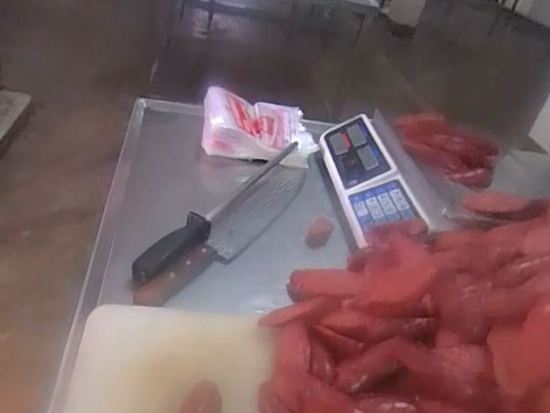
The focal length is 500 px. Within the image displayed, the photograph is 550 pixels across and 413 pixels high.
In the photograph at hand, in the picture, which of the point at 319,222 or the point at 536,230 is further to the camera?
the point at 319,222

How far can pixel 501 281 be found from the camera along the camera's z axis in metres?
0.492

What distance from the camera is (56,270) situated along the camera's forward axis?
147.7cm

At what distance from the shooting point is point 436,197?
0.790m

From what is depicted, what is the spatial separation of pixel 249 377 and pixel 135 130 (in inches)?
19.20

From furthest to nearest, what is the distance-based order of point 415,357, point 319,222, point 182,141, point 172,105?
1. point 172,105
2. point 182,141
3. point 319,222
4. point 415,357

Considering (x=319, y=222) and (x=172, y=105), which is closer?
(x=319, y=222)

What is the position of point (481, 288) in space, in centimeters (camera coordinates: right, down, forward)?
(20.4, 8.0, 50.1)

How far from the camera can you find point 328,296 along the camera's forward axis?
57.1cm

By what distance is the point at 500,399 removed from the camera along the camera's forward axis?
415mm

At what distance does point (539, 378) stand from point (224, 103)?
0.641 m

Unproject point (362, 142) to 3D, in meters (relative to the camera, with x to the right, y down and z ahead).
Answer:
(0.151, -0.111, 0.870)

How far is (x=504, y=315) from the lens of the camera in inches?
18.13

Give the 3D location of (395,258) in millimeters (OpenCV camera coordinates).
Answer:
(148, 64, 618)

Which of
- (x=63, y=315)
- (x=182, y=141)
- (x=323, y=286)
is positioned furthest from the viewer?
(x=63, y=315)

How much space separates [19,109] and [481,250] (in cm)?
228.5

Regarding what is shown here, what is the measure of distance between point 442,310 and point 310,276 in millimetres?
173

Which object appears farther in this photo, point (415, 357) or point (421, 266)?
point (421, 266)

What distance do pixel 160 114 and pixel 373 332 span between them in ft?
2.006

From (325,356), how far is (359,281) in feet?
0.412

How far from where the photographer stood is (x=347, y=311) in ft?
1.774

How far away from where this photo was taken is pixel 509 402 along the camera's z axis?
0.411 m

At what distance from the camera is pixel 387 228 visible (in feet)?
2.200
